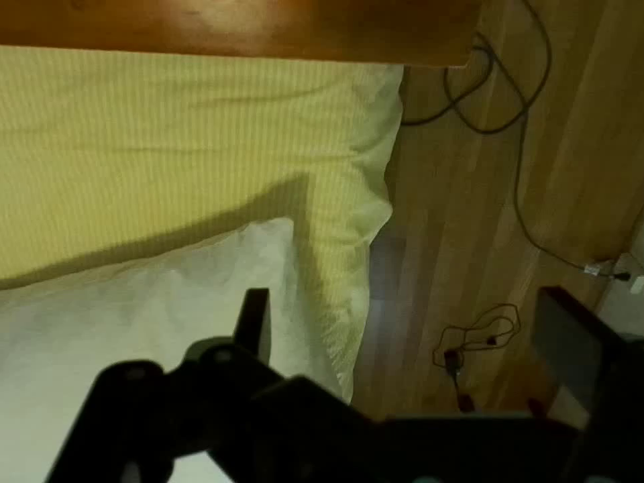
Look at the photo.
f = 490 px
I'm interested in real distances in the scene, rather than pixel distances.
What's the spatial distance between the spot at pixel (x=215, y=51) and the spot at pixel (x=225, y=263)? A rough figure will do. -> 20 cm
Depth check: which is nearer the camera, the spot at pixel (x=602, y=182) or the spot at pixel (x=44, y=142)? -> The spot at pixel (x=44, y=142)
Distance from the spot at pixel (x=47, y=116) to the spot at pixel (x=44, y=142)? A rough figure will do. -> 3 cm
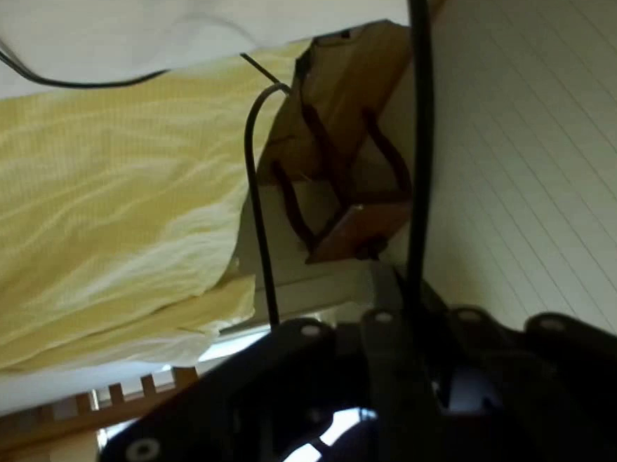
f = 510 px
What's the spatial distance between the spot at pixel (x=545, y=122) and the spot at pixel (x=462, y=223)? A rough figure will do. -> 50 cm
Depth check: which is nearer the camera, the spot at pixel (x=375, y=211) or the spot at pixel (x=391, y=0)? -> The spot at pixel (x=391, y=0)
Distance from the spot at pixel (x=375, y=211) to the spot at pixel (x=123, y=400)? A rough figure will do. -> 111 cm
